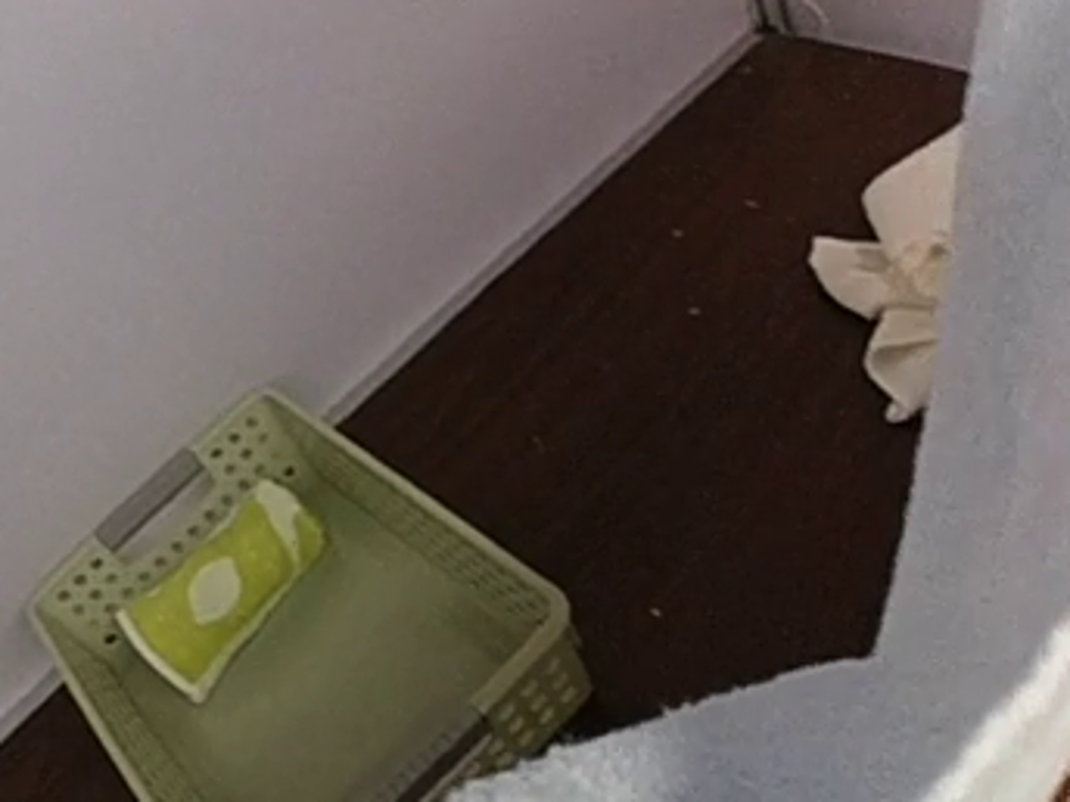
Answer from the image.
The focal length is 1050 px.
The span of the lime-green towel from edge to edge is 59 mm.
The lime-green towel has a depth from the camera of 597 mm.
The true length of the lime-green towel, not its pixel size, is 129 mm.
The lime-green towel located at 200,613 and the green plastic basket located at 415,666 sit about 131 mm from each other.
